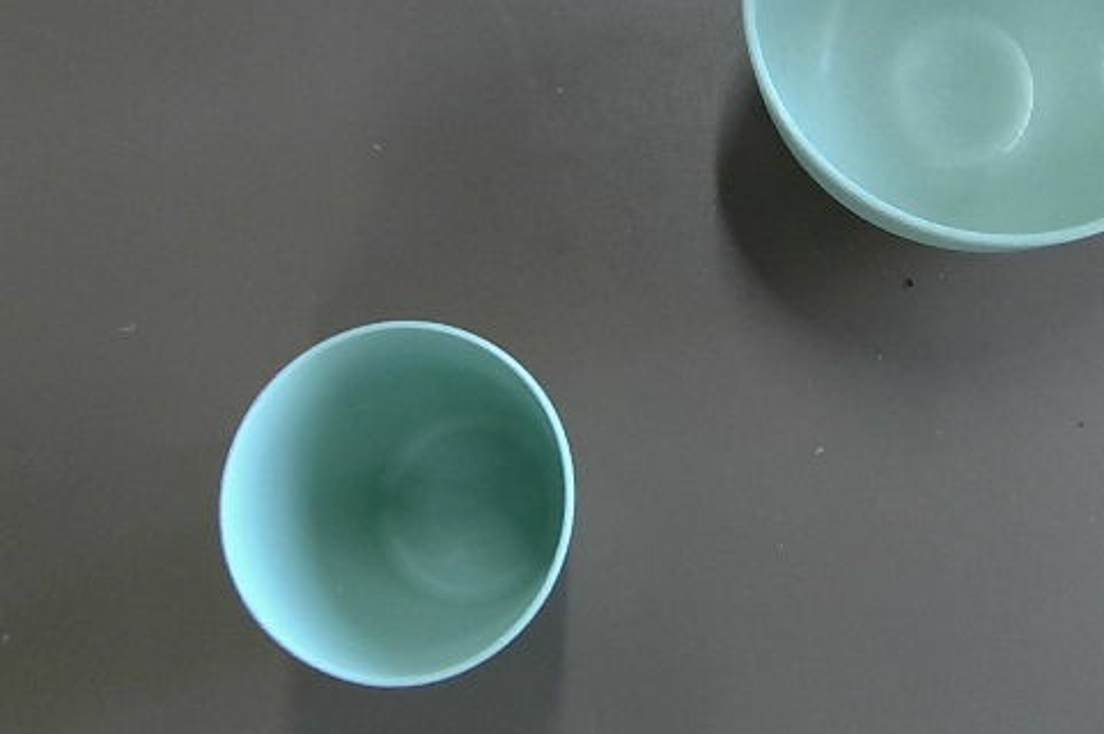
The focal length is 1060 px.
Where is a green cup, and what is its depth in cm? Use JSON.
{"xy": [400, 496], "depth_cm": 30.4}
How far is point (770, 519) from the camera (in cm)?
30.7
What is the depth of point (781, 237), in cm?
32.4
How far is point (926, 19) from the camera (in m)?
0.329
